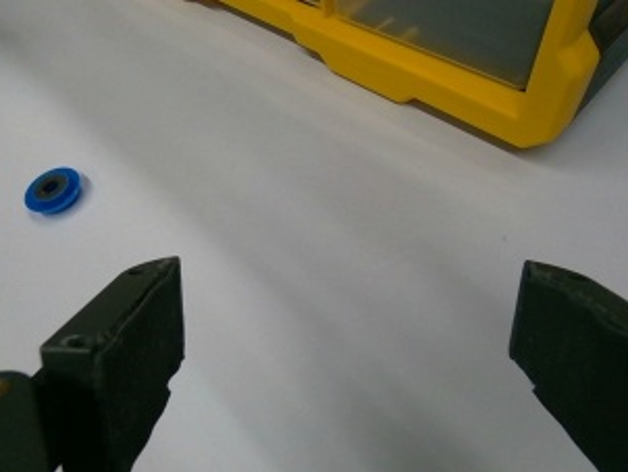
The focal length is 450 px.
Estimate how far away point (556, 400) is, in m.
0.087
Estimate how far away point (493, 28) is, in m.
0.182
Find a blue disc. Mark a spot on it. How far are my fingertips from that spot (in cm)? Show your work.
Where the fingertips would meet: pixel (338, 284), depth ≈ 11.2 cm
Blue disc: pixel (55, 190), depth ≈ 23.0 cm
Forward = object depth - fingertip depth = 23.0 - 11.2 = 11.8 cm
Right of the fingertips ≈ -13.5 cm
Down from the fingertips ≈ -3.9 cm
Distance = sqrt(forward^2 + right^2 + down^2) = sqrt(11.8^2 + (-13.5)^2 + (-3.9)^2) = 18.3 cm
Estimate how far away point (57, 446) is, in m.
0.067
